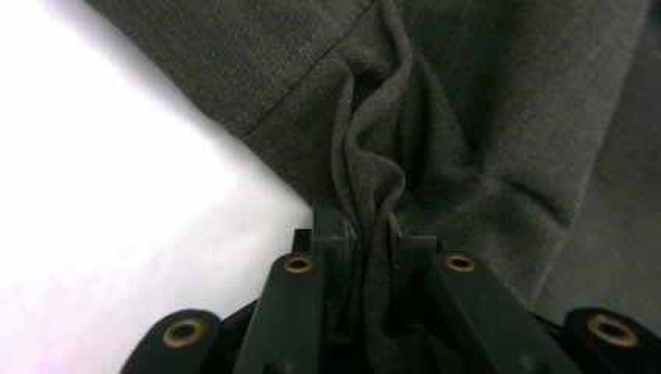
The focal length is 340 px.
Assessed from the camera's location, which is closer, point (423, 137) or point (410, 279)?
point (410, 279)

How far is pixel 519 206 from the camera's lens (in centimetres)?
11.1

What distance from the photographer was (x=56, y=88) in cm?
11.1

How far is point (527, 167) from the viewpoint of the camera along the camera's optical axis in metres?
0.110

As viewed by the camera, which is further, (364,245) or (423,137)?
(423,137)

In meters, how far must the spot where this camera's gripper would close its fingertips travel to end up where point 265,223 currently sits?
0.034

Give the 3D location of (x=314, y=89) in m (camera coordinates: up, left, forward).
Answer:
(0.030, 0.005, 0.103)

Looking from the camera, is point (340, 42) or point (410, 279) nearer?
point (410, 279)

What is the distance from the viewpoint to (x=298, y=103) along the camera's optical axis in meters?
0.103

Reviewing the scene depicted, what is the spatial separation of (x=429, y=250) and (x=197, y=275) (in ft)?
0.265

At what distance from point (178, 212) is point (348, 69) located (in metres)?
0.075

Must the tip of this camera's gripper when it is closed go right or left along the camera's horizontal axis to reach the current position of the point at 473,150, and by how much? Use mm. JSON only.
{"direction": "right", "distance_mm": 43}

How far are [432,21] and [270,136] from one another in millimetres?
79

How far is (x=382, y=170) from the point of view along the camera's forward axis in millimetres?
95

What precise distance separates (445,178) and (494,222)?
21 millimetres

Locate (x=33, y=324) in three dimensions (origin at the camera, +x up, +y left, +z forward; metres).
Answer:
(-0.041, 0.089, 0.100)

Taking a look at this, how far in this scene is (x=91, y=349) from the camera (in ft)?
0.342

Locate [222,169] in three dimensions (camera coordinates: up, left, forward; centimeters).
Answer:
(0.7, 4.0, 12.5)

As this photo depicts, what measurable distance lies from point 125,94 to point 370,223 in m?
0.096

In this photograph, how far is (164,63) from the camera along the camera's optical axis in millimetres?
96

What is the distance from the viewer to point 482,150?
0.389ft

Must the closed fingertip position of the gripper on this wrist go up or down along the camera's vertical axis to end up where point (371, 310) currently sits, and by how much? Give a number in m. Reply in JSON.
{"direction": "down", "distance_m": 0.024}

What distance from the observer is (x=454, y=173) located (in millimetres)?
115

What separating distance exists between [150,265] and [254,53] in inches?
3.02

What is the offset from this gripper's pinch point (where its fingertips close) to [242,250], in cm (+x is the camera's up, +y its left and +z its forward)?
(-1.5, 4.2, 0.9)
